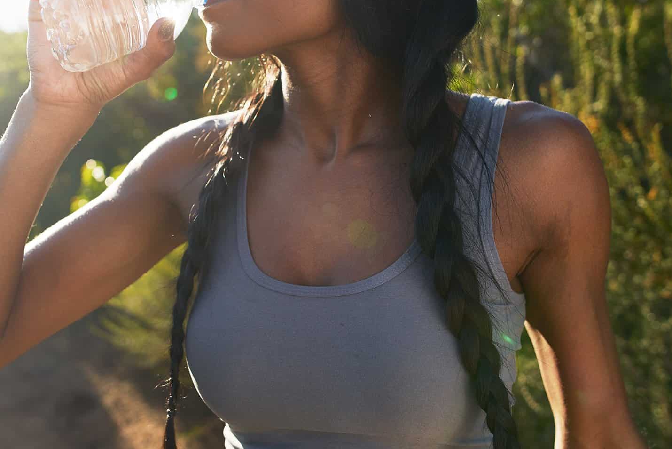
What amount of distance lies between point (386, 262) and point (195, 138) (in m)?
0.57

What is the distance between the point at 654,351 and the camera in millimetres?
2737

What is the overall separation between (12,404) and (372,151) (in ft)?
14.1

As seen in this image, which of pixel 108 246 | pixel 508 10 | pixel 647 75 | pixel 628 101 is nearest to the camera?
pixel 108 246

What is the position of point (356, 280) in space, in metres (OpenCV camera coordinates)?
(0.03, 0.09, 1.34)

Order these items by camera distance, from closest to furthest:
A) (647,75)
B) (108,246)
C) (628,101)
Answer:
(108,246) → (628,101) → (647,75)

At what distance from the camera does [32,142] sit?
4.70 feet

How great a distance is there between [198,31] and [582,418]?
20.3 ft

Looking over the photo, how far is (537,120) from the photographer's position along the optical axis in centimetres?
135

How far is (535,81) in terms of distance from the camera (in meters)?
4.24

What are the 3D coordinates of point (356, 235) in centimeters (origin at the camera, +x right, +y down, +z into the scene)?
(4, 2, 141)

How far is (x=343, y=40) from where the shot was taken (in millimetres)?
1528

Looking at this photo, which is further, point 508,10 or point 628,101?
point 508,10

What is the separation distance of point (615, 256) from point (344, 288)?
1.91m

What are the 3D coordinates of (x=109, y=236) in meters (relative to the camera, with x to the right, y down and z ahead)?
(-0.47, 0.03, 1.57)

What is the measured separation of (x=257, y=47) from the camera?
1.39m

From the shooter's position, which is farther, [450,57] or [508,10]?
[508,10]

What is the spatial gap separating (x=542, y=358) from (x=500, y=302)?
0.64 feet

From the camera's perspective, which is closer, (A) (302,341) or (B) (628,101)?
(A) (302,341)

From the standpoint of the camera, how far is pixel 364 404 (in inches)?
49.2

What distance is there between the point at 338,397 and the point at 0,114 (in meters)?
9.31

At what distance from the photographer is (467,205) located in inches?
53.1

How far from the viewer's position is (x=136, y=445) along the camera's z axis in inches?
177
